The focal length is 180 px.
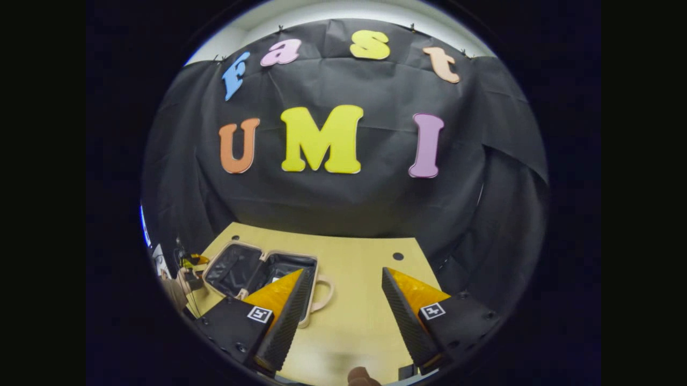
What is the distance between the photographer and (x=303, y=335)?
0.392 metres

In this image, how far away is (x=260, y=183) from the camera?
84.4cm

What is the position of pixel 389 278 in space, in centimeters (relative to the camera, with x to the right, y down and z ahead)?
(4.0, 6.2, 12.7)

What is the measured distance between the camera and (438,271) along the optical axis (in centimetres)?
107.9

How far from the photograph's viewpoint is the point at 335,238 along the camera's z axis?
35.53 inches

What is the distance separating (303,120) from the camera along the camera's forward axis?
2.191 feet

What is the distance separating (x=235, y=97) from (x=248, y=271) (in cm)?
100.2

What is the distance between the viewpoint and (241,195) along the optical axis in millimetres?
890

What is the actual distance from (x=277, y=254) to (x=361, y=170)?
53.1 centimetres

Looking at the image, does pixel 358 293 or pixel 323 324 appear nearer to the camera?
pixel 323 324

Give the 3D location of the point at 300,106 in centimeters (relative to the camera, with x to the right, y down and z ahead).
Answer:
(-17.3, -51.6, 64.4)

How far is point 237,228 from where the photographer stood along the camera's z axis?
91.4 cm

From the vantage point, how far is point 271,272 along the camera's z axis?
0.595 m

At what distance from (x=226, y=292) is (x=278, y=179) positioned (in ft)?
2.009

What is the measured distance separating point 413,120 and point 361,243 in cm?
70.2

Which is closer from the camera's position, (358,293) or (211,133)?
(358,293)

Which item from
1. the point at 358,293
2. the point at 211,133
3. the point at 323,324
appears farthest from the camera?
the point at 211,133

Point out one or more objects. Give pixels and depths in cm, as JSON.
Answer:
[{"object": "suitcase", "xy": [257, 273], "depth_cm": 53.3}]
